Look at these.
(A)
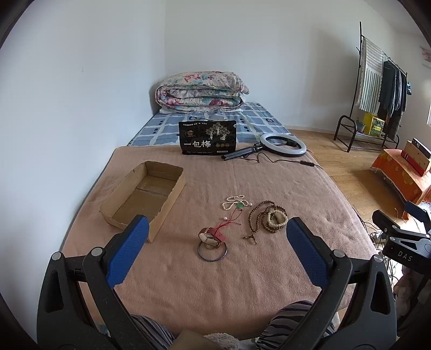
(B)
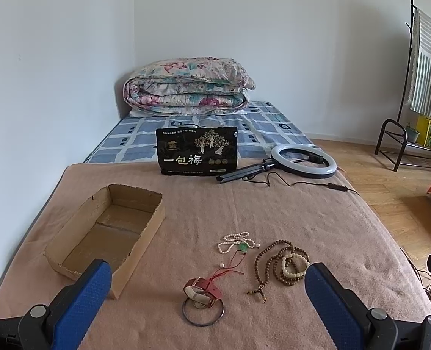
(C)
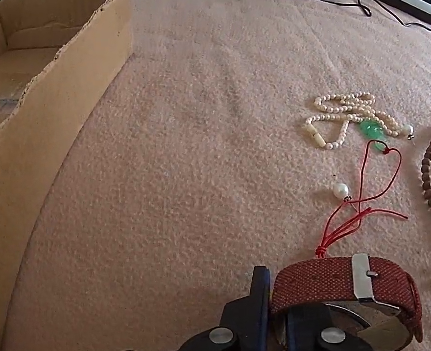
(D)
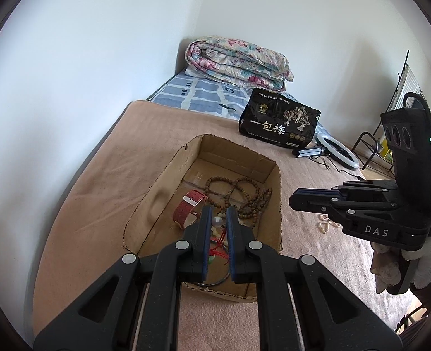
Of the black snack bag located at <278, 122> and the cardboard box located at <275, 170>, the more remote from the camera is the black snack bag.
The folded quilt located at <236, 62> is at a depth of 92 centimetres.
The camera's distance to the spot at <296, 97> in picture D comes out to 151 centimetres.
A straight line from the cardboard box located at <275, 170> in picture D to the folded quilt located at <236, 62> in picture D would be 93 centimetres long.
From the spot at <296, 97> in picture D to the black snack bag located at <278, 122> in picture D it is 139 centimetres.
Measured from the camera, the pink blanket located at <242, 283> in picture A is 30 centimetres away.
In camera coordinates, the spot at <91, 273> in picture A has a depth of 5 centimetres.
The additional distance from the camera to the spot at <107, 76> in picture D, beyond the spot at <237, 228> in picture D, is 18 centimetres.
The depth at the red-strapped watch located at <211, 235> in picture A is 35 centimetres.
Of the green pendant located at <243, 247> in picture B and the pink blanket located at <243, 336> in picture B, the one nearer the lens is the pink blanket.
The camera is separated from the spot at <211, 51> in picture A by 139 centimetres.
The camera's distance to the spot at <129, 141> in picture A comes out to 87 centimetres.
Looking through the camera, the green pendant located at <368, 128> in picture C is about 19 centimetres away.
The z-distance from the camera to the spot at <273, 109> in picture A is 178 centimetres.
